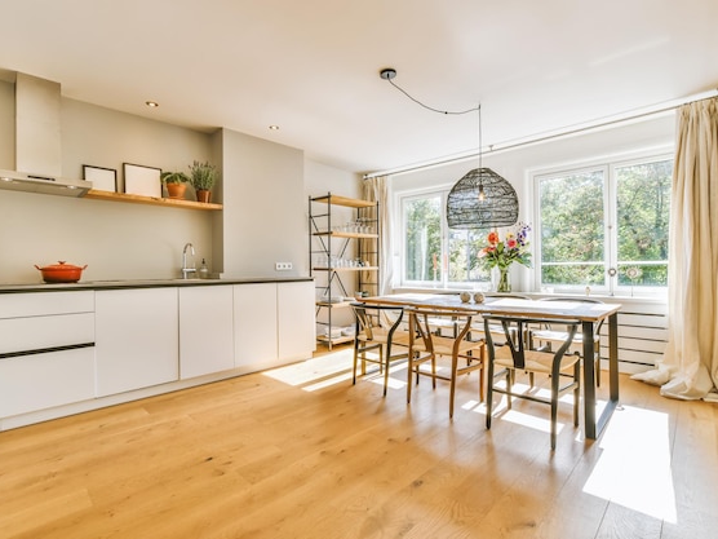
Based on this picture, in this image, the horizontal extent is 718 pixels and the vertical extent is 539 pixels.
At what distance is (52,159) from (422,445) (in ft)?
11.3

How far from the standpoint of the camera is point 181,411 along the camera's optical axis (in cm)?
286

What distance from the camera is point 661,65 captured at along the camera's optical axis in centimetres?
287

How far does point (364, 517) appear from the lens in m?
1.67

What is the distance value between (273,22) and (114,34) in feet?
3.35

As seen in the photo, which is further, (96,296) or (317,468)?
(96,296)

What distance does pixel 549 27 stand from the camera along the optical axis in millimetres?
2389

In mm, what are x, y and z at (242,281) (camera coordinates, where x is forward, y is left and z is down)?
(3728, 1145, 113)

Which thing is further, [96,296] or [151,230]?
[151,230]

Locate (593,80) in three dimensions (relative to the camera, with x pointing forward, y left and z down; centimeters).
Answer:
(308, -183, -148)

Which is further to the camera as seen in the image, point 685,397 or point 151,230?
point 151,230

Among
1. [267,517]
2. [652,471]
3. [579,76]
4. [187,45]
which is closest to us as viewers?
[267,517]

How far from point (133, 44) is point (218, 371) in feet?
8.71

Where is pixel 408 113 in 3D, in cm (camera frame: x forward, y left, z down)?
(369, -47, -149)

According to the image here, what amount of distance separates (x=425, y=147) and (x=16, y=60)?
12.8 ft

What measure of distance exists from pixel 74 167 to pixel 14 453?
2278mm

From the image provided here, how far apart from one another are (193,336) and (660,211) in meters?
4.61

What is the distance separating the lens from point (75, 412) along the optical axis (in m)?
2.77

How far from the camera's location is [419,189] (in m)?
5.75

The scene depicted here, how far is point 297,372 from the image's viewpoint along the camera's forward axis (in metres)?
3.89

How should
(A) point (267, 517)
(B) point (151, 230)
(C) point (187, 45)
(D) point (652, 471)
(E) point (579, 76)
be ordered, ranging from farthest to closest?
1. (B) point (151, 230)
2. (E) point (579, 76)
3. (C) point (187, 45)
4. (D) point (652, 471)
5. (A) point (267, 517)

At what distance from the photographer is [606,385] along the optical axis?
136 inches

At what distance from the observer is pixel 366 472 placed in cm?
203
